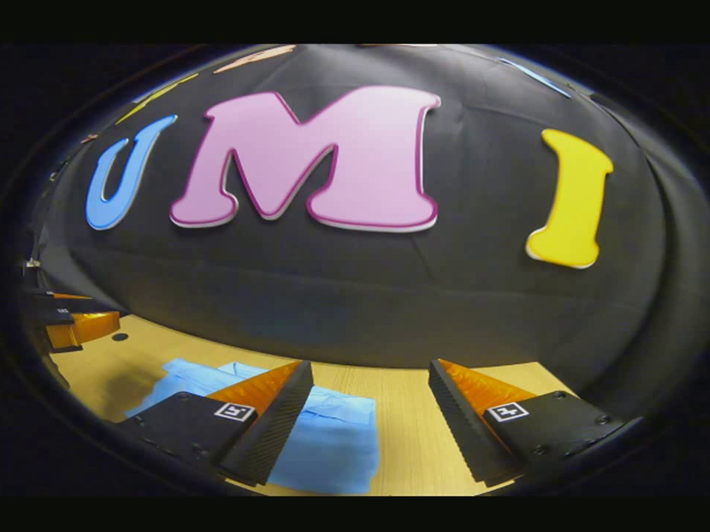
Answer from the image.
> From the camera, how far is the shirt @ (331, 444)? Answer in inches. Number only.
7.6
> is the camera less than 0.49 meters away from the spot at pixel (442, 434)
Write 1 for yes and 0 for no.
1
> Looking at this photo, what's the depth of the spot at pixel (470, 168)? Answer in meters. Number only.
0.228
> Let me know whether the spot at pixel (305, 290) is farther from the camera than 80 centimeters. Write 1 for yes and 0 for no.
0
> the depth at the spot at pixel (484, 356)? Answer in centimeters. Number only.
35.3
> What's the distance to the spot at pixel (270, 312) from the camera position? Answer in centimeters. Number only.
34.0
